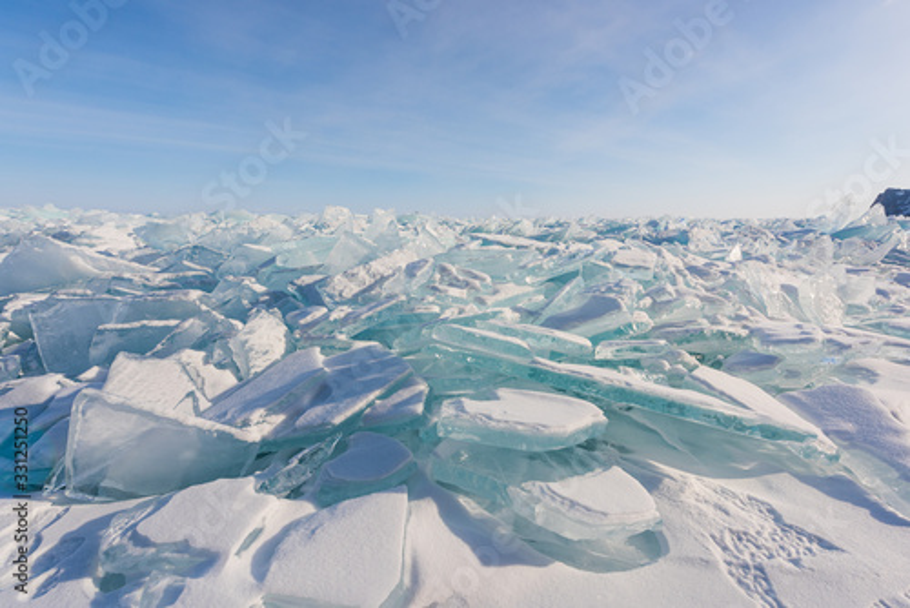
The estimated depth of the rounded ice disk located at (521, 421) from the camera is 169 centimeters.
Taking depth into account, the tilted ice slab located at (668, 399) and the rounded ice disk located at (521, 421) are 60 centimeters apart.
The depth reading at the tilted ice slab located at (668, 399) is 184 centimeters.
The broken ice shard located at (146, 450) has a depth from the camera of 182 centimeters.
